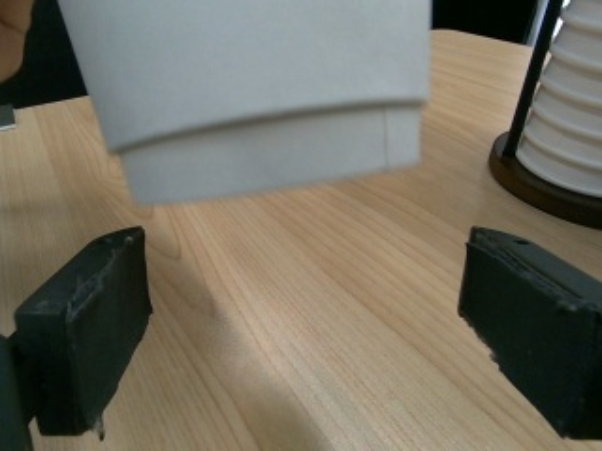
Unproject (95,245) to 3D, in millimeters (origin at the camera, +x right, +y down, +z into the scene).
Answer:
(-50, 5, 95)

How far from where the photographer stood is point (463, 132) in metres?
0.309

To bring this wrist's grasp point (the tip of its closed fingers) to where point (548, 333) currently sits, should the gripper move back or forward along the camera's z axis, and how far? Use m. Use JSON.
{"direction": "back", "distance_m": 0.029}

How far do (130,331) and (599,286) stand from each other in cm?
10.1

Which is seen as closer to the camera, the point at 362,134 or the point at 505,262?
the point at 362,134

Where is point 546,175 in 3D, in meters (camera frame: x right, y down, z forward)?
(0.132, -0.027, 0.231)

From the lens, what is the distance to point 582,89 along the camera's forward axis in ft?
0.675

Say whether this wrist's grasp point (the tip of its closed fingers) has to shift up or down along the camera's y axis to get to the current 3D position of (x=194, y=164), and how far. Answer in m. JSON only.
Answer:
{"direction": "up", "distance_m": 0.017}

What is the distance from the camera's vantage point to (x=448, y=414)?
136 mm

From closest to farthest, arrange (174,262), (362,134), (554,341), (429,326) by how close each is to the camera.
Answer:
(362,134)
(554,341)
(429,326)
(174,262)

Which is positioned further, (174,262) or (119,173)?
(119,173)

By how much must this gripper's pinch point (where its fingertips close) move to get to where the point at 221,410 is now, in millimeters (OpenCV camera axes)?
(-26, 53, 21)

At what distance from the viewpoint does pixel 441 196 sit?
0.786 feet

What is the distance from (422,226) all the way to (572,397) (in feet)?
0.466

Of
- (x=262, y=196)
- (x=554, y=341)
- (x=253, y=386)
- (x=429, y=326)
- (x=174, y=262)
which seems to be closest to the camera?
(x=554, y=341)

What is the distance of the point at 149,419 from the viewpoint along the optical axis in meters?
0.129

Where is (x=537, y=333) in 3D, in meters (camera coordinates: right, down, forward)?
(0.048, 0.022, 0.087)

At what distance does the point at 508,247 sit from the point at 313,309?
0.285 ft

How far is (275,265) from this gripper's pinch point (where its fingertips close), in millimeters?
78

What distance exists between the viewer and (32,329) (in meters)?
0.068

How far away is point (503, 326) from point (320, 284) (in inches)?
3.63

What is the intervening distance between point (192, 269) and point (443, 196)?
0.479ft

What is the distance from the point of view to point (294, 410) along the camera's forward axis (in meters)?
0.135

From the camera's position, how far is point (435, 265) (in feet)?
0.635

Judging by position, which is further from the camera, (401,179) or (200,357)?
(401,179)

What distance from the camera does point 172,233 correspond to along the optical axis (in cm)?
20.6

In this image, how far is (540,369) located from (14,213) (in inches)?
9.86
